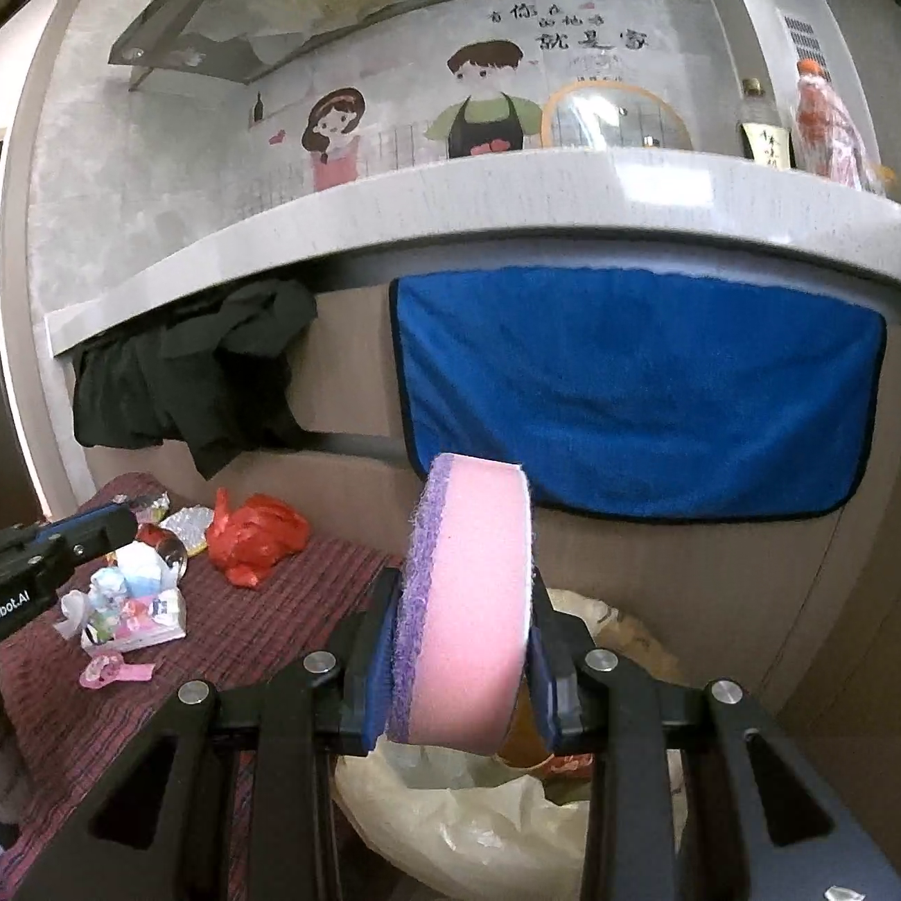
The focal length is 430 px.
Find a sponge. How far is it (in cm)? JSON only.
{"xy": [470, 610], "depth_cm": 9.0}
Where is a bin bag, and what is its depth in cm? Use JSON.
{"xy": [463, 825], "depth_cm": 14.6}
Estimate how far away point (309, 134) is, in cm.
78.7
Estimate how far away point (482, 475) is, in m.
0.12
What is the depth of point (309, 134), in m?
0.79
